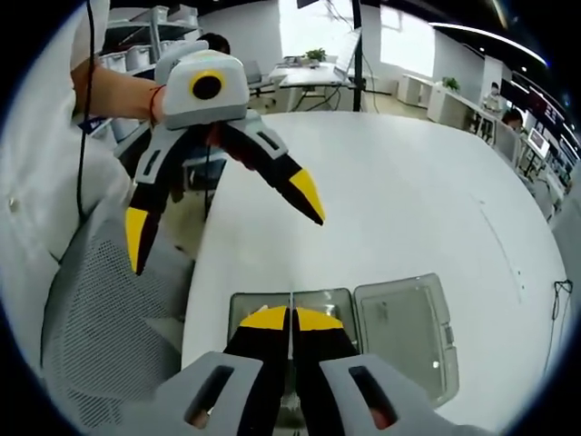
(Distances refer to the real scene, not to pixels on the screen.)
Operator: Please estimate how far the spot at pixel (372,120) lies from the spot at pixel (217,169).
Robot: 71.5 centimetres
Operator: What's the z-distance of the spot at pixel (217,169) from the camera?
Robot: 86.2 centimetres
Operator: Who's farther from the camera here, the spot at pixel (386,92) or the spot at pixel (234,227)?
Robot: the spot at pixel (386,92)
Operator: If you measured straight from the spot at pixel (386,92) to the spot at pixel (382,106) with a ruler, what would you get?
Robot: 127.9 centimetres
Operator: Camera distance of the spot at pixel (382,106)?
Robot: 288.9 centimetres
